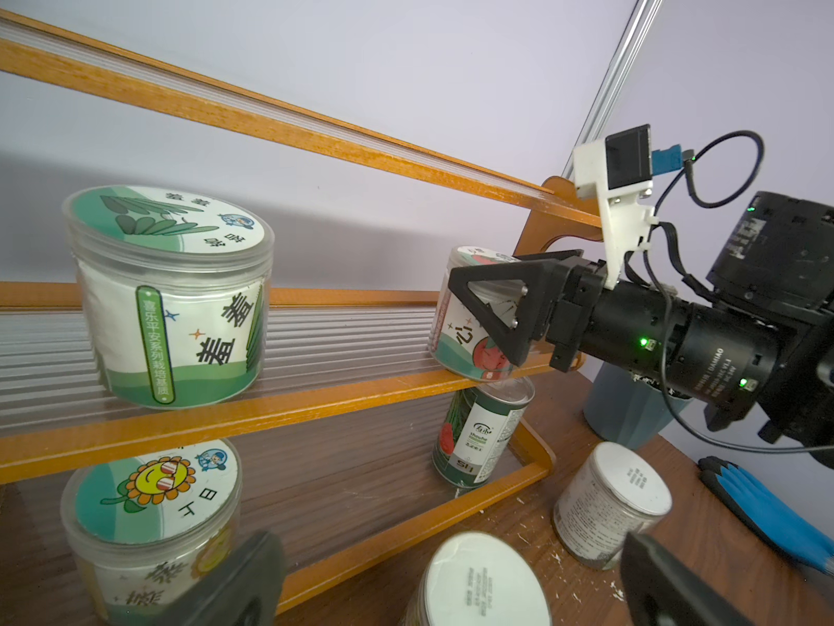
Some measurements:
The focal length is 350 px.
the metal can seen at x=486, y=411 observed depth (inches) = 13.1
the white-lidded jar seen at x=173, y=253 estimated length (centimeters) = 10.9
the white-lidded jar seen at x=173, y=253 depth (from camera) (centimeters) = 15.1
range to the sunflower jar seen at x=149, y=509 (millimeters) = 195
